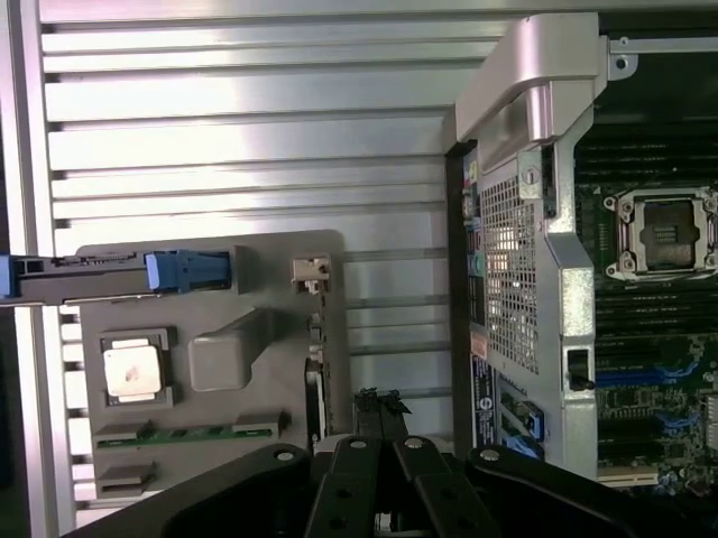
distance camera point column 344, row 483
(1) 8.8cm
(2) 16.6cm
(1) 8.8cm
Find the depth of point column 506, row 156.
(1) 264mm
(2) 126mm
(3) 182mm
(1) 264mm
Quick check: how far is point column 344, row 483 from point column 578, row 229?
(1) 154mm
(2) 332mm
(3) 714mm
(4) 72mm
(2) 332mm
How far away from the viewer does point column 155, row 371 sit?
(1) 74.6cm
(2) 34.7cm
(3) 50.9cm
(2) 34.7cm
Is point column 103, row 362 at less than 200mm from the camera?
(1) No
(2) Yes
(1) No
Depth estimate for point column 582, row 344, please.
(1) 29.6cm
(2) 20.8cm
(2) 20.8cm
